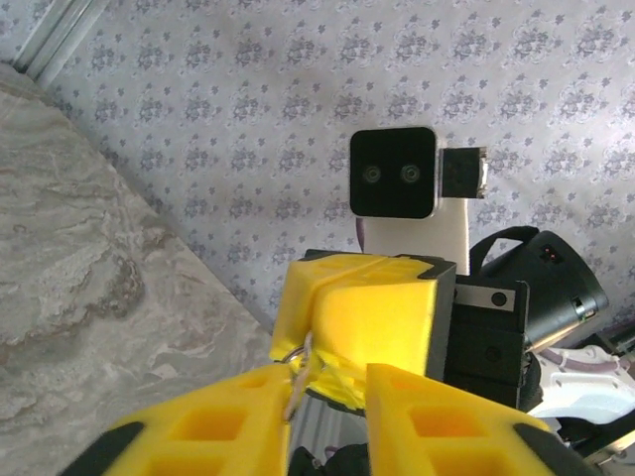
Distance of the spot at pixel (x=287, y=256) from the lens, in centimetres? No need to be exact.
roughly 72 centimetres

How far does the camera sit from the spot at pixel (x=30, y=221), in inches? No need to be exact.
roughly 18 inches

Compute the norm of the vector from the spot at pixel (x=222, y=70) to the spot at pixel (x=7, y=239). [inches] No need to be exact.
roughly 16 inches

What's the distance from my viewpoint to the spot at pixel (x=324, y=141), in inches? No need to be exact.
roughly 26 inches

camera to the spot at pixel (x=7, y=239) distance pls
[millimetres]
roughly 422 millimetres

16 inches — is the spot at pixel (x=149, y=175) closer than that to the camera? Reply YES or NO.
NO

